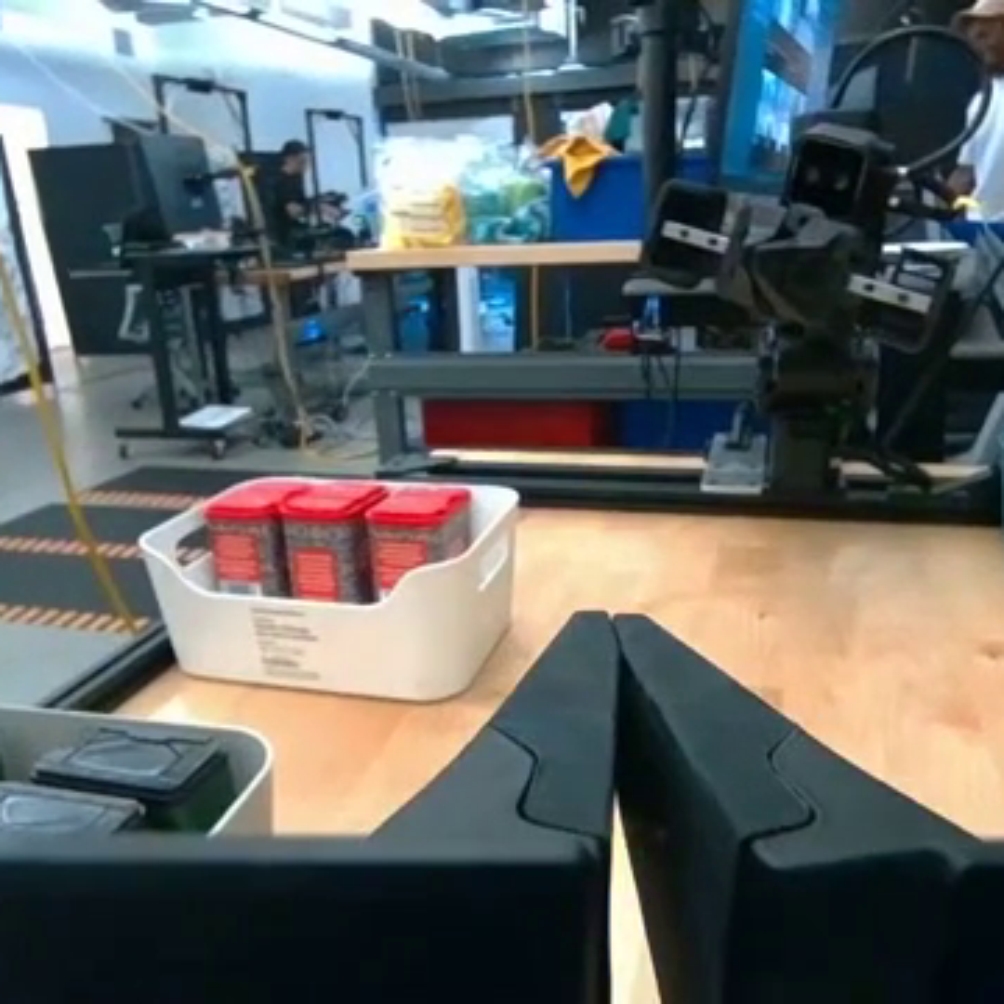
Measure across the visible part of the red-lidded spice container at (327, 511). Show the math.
True size ≈ 5.0 cm
Edges: (285, 542), (366, 542)
Apparent size = 366 - 285 = 81 px
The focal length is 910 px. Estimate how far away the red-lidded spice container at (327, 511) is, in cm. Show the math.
Distance from the camera = focal length * true size / apparent size = 910 * 5.0 / 81 = 56.2 cm
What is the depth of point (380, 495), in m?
0.561
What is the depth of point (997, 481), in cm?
74.8
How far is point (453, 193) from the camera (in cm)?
252.5
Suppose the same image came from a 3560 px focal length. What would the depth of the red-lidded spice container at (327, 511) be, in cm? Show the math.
Distance from the camera = focal length * true size / apparent size = 3560 * 5.0 / 81 = 219.8 cm
